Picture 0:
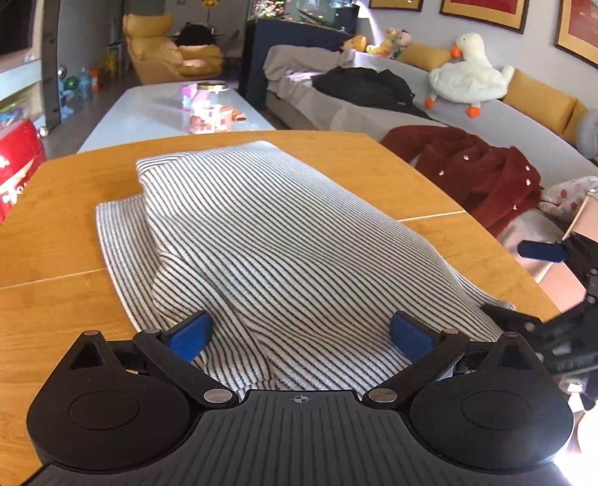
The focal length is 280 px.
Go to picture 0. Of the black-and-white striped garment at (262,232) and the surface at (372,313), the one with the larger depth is the black-and-white striped garment at (262,232).
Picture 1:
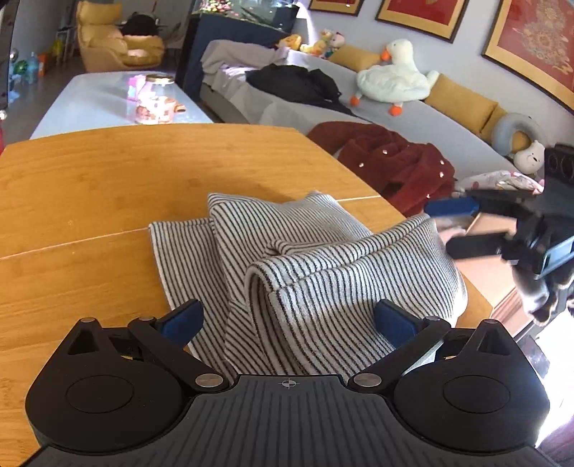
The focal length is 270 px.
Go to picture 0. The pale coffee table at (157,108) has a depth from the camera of 84.0 centimetres.
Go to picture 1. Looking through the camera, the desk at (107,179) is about 24.3 centimetres away.
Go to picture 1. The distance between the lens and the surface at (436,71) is 122.4 centimetres.
